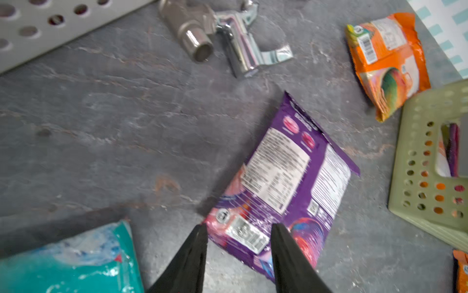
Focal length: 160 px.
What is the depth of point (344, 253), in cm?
21.3
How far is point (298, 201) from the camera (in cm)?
15.7
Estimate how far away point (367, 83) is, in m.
0.23
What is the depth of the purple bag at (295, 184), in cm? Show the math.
Real size ≈ 14.6 cm
Opposite edges: (246, 264), (327, 135)
Size in the image = √((327 − 246)² + (264 − 135)²) = 152 px
Depth = focal length × real size / size in the image = 160 × 14.6 / 152 = 15.4 cm
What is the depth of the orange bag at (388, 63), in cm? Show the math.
Real size ≈ 12.4 cm
Opposite edges: (378, 19), (399, 107)
Size in the image = √((399 − 378)² + (107 − 19)²) = 90 px
Depth = focal length × real size / size in the image = 160 × 12.4 / 90 = 22.0 cm
